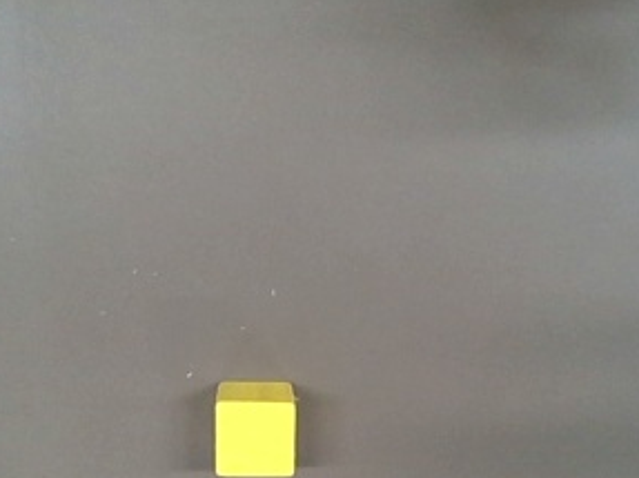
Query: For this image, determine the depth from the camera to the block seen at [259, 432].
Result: 52.3 cm
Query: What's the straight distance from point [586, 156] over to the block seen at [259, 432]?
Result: 27.3 cm
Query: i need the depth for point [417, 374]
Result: 57.7 cm
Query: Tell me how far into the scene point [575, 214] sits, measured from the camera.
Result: 57.2 cm
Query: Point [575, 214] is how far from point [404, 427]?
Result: 18.0 cm
